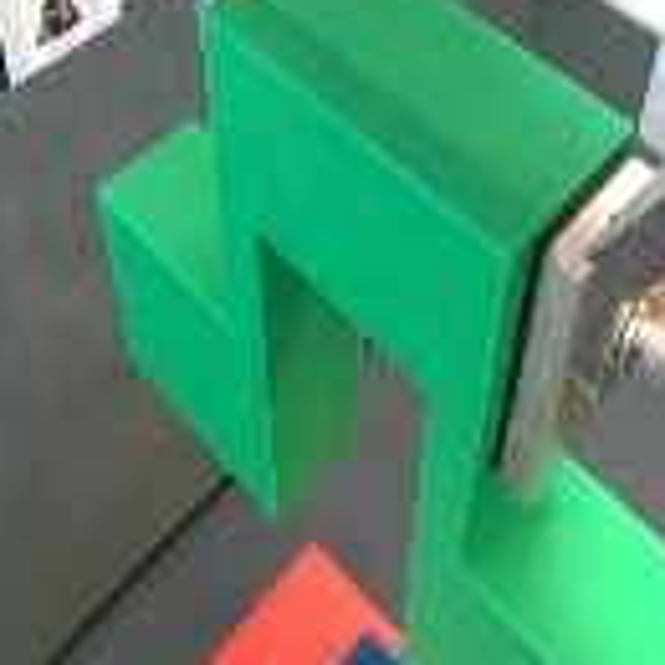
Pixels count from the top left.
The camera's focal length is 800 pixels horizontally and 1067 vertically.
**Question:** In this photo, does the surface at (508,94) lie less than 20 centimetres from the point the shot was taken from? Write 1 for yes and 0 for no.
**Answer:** 1

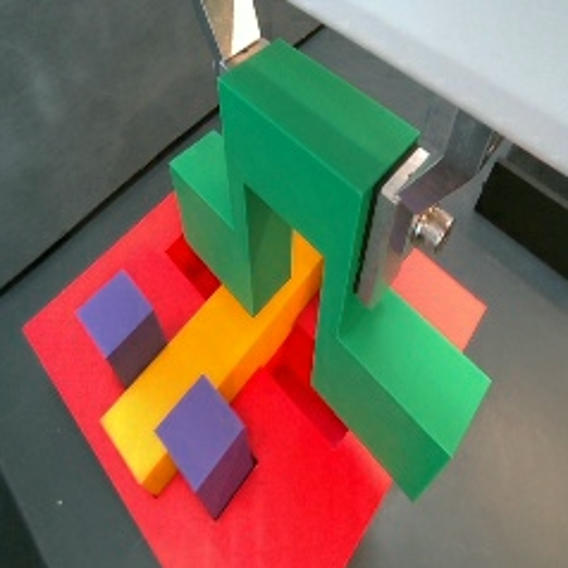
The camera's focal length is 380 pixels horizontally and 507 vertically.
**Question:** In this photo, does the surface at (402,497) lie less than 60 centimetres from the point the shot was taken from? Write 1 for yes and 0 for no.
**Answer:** 1

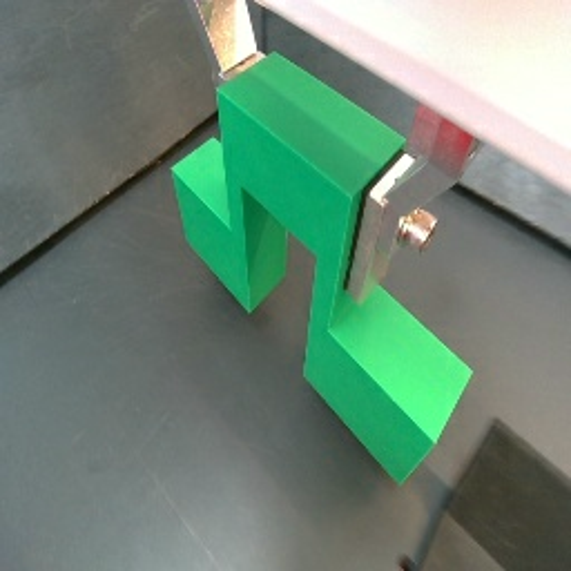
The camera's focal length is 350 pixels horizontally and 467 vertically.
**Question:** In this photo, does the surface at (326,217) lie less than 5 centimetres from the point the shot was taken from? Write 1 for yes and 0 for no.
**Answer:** 0

